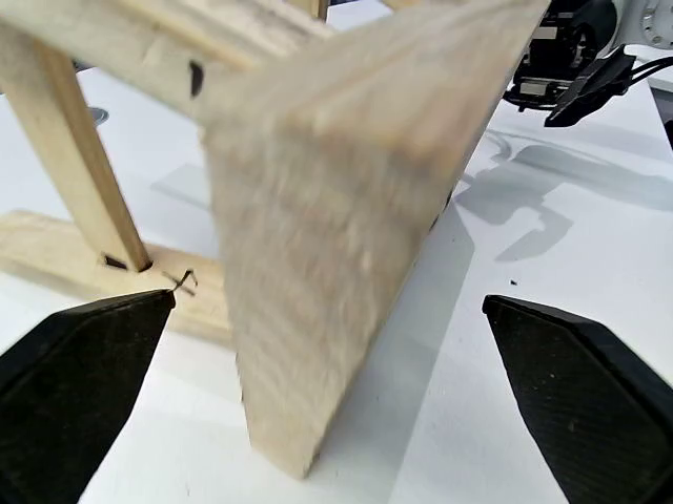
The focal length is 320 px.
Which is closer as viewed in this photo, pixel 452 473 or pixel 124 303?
pixel 124 303

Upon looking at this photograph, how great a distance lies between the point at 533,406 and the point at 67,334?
0.10m

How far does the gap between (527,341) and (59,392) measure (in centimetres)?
10.4

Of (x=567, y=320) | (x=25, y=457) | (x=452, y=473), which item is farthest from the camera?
(x=452, y=473)

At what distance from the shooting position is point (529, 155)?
1.112 feet

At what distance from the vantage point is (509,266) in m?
0.23

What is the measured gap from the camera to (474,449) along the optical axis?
0.475ft

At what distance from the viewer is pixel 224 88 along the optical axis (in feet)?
0.28

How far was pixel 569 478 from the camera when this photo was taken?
0.07m

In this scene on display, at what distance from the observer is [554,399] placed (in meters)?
0.07

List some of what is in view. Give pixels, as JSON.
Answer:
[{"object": "seat board", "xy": [337, 240]}]

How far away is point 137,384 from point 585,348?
107mm

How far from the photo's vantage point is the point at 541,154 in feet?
1.11

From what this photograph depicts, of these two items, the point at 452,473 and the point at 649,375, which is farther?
the point at 452,473

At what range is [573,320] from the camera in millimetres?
75

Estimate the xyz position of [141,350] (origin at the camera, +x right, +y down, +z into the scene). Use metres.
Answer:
(-0.053, 0.020, 0.087)

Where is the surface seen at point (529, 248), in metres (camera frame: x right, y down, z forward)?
(0.147, -0.021, 0.244)

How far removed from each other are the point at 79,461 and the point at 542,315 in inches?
4.34
